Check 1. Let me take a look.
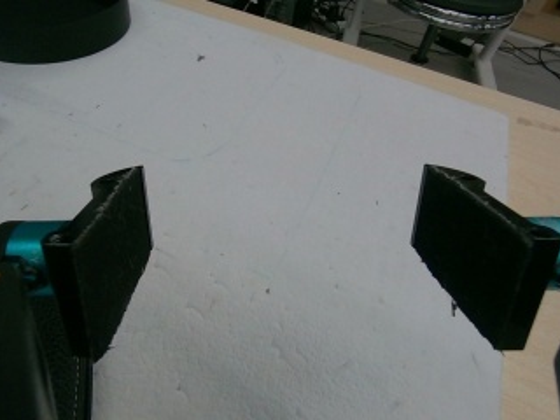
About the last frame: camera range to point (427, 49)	104.7 cm
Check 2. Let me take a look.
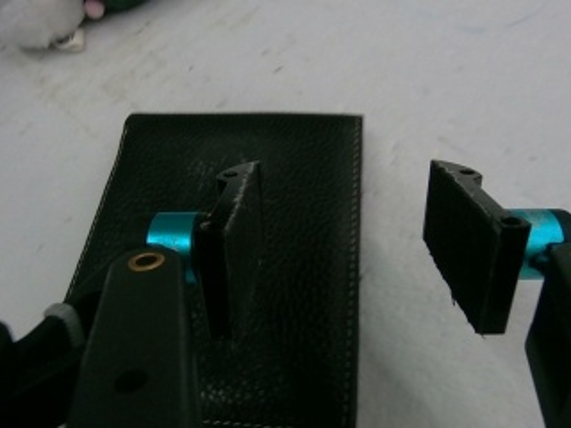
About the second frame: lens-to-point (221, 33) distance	20.6 cm
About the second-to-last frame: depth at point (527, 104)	38.6 cm
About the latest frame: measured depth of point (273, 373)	11.6 cm
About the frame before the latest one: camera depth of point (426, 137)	30.5 cm
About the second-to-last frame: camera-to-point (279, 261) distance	21.2 cm
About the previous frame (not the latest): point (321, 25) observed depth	181.0 cm
